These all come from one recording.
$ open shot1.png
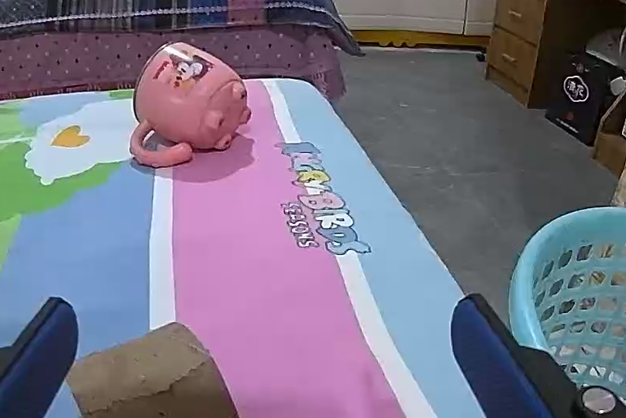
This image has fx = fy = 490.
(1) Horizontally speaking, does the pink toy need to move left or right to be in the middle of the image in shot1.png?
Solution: right
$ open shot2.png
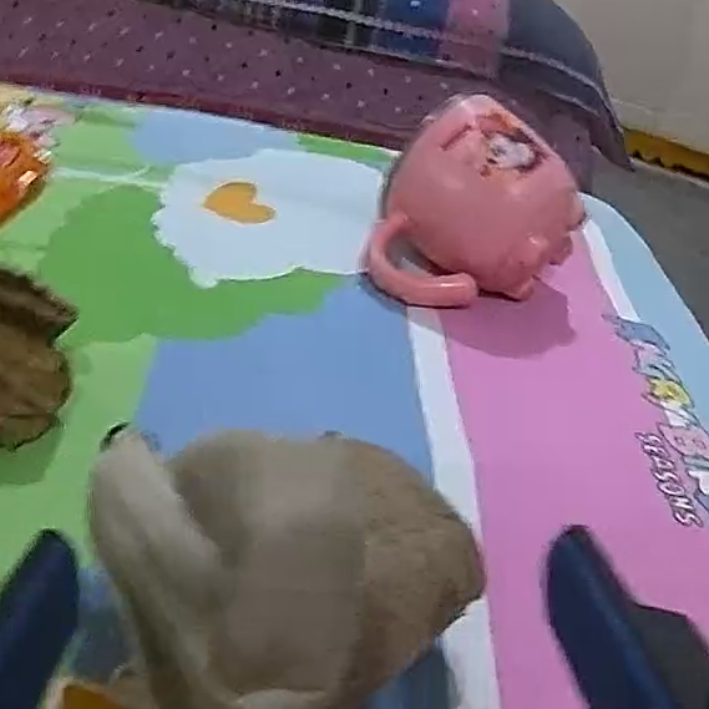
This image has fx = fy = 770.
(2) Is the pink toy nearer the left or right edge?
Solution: right
